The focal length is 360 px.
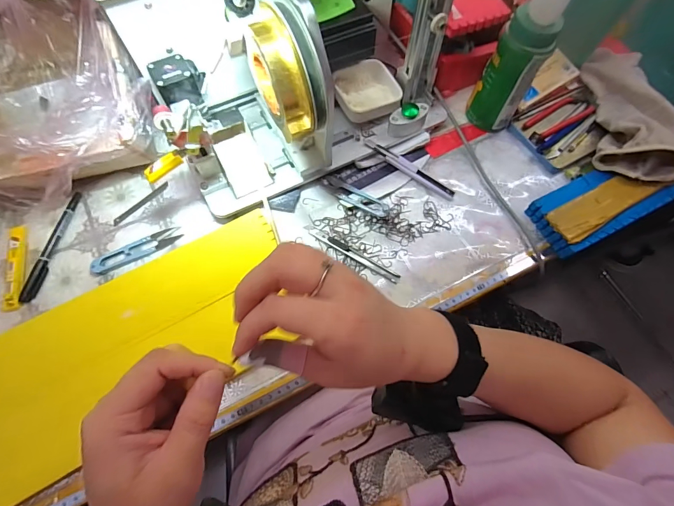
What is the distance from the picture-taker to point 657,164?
1.378ft

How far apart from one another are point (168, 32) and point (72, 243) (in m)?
0.27

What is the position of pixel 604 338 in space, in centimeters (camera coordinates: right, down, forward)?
(83.9, 26.5, 107.7)

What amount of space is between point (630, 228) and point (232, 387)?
1.12 meters

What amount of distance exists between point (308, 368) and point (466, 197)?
1.119ft

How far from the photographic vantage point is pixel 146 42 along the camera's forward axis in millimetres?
402

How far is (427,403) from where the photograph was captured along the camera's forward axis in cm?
26.6

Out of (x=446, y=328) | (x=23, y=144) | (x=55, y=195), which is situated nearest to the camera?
(x=446, y=328)

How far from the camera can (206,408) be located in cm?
20.6

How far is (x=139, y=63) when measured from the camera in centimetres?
41.3

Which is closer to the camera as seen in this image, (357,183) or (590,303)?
(357,183)

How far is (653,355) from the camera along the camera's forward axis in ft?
3.25

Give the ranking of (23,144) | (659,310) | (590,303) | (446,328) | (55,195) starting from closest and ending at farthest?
(446,328) < (23,144) < (55,195) < (659,310) < (590,303)

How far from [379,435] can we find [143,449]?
17.2cm

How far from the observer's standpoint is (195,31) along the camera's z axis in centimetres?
42.1

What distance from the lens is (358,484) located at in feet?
0.82

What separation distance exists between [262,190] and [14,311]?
0.976ft

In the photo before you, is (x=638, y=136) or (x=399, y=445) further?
(x=638, y=136)

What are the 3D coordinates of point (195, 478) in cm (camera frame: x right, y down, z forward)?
(-7.8, 12.6, 20.3)

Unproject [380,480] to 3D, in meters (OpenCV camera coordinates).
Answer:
(0.030, 0.158, 0.247)

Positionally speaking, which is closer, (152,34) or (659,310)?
(152,34)

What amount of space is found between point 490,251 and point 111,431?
39.8cm

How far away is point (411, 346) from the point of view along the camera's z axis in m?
0.23
